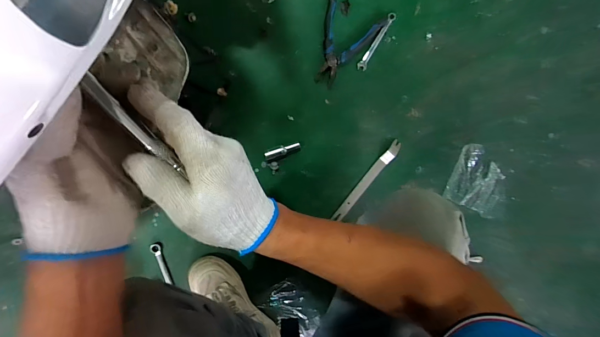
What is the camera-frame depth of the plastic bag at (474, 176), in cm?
75.4
